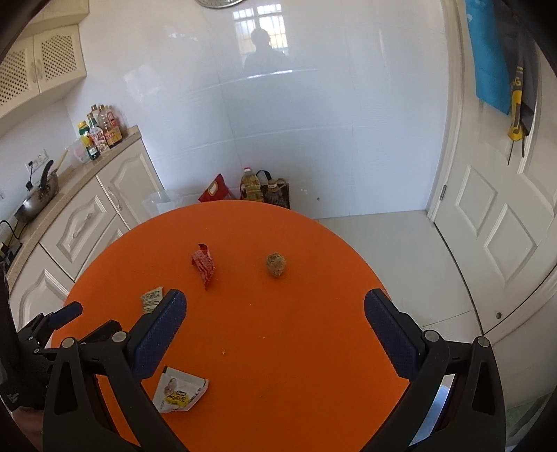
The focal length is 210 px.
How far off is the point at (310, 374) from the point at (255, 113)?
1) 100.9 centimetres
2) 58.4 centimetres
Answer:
1
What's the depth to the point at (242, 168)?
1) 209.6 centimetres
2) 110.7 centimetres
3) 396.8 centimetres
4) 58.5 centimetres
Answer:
2
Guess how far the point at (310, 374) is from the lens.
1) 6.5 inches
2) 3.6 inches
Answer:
1
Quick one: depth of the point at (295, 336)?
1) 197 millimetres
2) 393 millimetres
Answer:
1
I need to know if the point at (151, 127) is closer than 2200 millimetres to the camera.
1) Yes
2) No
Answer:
1
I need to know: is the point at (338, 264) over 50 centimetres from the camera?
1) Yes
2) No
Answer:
2
